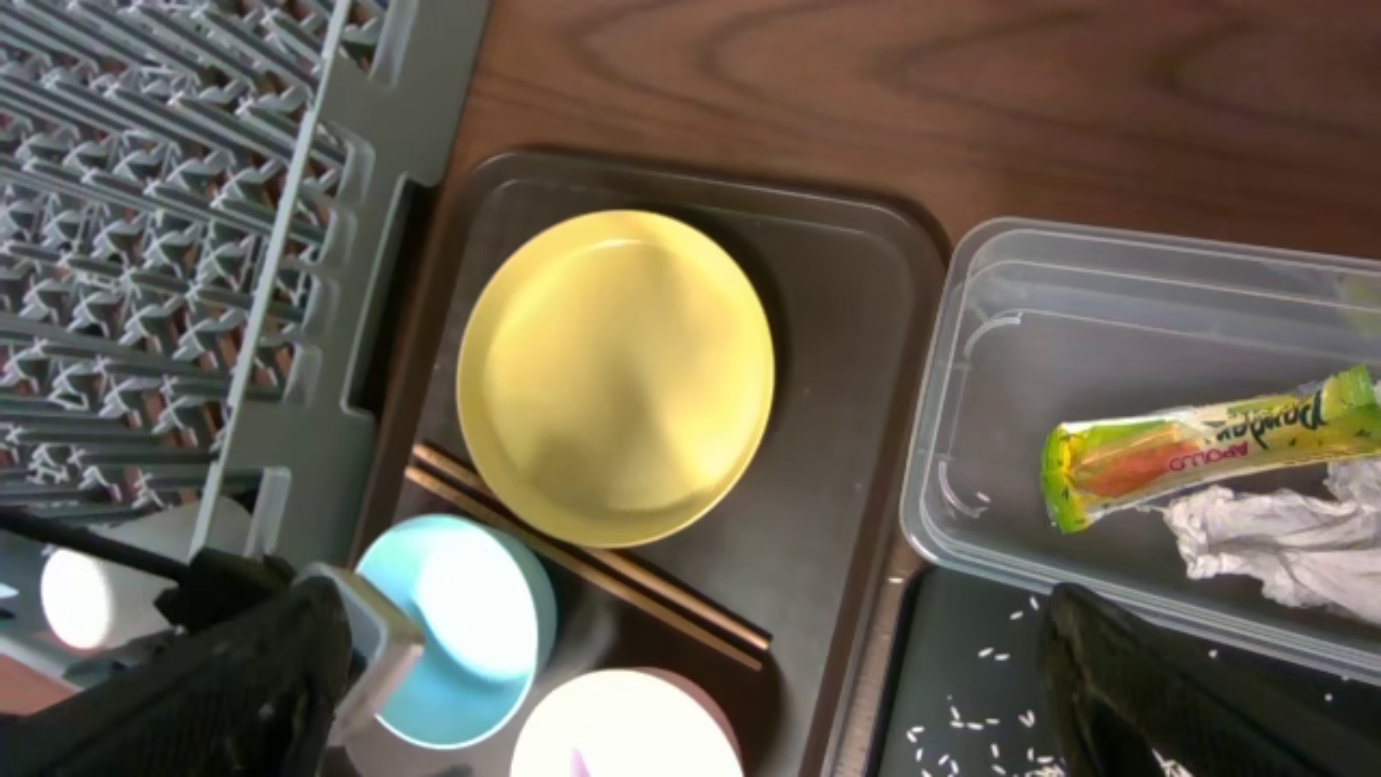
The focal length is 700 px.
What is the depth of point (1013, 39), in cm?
36.9
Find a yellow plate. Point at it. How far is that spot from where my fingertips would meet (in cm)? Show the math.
Where the fingertips would meet: pixel (682, 642), depth ≈ 9.5 cm
Yellow plate: pixel (616, 376), depth ≈ 40.2 cm
Forward = object depth − fingertip depth = 40.2 − 9.5 = 30.7 cm
Right of the fingertips ≈ -3.9 cm
Down from the fingertips ≈ -4.0 cm
Distance = √(forward² + right² + down²) = √(30.7² + (-3.9)² + (-4.0)²) = 31.2 cm
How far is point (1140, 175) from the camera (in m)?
0.344
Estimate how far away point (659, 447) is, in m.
0.391
